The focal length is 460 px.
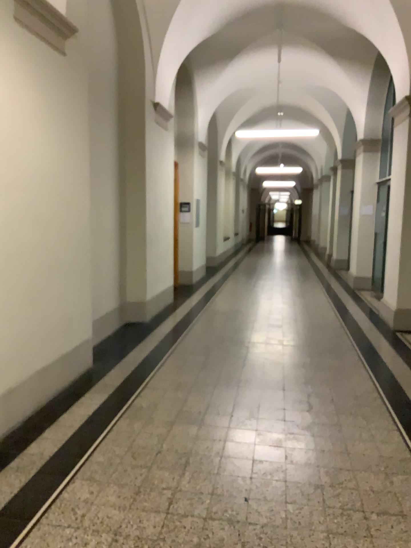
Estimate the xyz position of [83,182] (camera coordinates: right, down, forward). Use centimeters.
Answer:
(-112, -80, 428)

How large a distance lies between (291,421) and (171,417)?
0.88 meters

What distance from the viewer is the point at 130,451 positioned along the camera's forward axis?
295cm

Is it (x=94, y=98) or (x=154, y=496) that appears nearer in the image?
(x=154, y=496)

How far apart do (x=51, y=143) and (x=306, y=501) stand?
3041 millimetres

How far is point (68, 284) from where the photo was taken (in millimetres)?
4043

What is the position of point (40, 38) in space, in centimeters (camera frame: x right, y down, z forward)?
(-121, -170, 342)

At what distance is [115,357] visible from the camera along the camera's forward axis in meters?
4.60

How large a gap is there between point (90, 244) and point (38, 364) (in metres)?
1.37

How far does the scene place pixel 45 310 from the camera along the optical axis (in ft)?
11.7

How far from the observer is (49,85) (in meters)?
3.55

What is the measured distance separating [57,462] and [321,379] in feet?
8.10

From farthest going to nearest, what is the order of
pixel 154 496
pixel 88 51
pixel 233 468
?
pixel 88 51 → pixel 233 468 → pixel 154 496

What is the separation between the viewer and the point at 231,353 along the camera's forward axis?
4957 mm

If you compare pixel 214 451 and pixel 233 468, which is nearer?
pixel 233 468

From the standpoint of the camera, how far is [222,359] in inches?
187

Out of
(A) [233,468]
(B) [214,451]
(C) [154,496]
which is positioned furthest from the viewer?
(B) [214,451]

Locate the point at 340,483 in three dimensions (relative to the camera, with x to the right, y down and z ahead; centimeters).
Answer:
(78, 124, 265)

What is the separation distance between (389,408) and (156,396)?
74.5 inches

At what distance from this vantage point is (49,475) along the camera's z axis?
105 inches

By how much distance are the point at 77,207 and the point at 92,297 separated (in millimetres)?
955

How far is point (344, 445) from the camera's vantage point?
10.1 feet
